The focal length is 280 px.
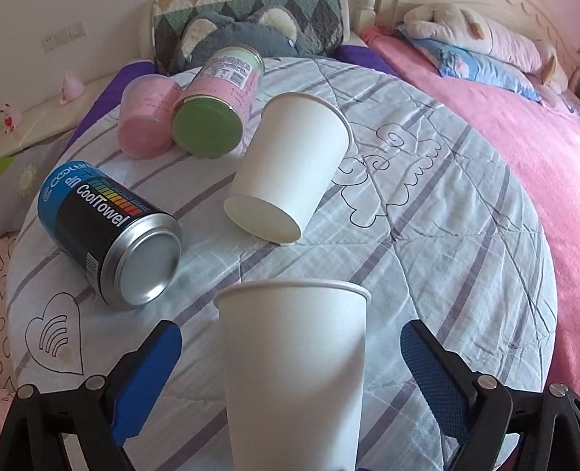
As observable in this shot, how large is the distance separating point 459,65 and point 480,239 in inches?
35.74

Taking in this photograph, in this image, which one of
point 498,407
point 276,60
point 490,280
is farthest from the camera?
point 276,60

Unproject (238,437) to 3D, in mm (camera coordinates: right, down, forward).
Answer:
(-20, 79, 89)

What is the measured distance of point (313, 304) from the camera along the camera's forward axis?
9.8cm

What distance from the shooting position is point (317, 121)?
17.6cm

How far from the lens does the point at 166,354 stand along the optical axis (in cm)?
9.3

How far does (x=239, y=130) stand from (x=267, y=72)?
18.3 centimetres

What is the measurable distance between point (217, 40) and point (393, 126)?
704mm

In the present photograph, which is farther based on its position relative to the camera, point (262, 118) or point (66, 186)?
point (262, 118)

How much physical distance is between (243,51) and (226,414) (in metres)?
0.318

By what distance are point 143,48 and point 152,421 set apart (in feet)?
3.516

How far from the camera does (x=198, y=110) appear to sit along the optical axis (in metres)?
0.202

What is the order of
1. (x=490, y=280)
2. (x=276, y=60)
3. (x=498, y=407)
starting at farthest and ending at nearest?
1. (x=276, y=60)
2. (x=490, y=280)
3. (x=498, y=407)

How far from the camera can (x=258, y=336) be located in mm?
96

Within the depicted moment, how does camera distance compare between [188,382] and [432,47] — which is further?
[432,47]

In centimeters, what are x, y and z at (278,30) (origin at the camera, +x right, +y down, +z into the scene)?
(-3.5, -63.3, 70.5)

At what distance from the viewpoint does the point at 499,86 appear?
769 mm

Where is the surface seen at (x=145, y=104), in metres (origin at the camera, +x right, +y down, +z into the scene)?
(-0.129, -0.118, 0.211)

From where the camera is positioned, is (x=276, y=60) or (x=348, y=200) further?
(x=276, y=60)

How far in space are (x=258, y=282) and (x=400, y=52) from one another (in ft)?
3.488

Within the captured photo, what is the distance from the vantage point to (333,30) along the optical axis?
782 millimetres

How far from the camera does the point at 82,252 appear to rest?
12.4 cm

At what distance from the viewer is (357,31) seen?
90.9 cm
